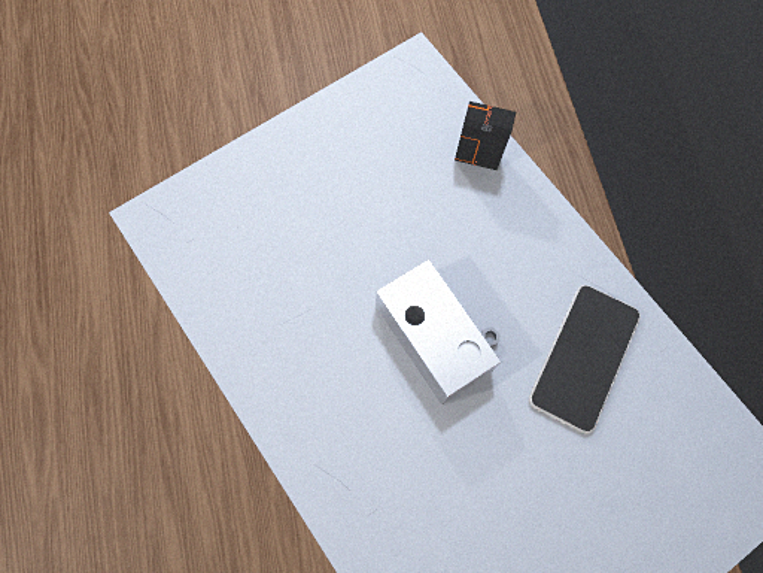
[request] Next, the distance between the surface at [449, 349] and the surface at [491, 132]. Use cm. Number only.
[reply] 24.4
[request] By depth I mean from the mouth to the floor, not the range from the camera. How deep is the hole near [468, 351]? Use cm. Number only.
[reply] 0.5
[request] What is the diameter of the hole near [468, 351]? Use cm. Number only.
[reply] 2.4
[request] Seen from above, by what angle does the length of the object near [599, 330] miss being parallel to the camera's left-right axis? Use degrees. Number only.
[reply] 62
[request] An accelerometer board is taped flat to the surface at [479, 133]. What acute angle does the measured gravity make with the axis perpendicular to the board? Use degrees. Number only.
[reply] 90
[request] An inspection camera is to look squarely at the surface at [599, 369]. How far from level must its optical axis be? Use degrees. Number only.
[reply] 90
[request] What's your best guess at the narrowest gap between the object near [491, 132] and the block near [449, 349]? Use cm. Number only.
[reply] 15.3
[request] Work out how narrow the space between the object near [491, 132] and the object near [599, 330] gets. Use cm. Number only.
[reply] 17.0
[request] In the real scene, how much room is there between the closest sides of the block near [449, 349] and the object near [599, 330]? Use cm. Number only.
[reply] 4.6
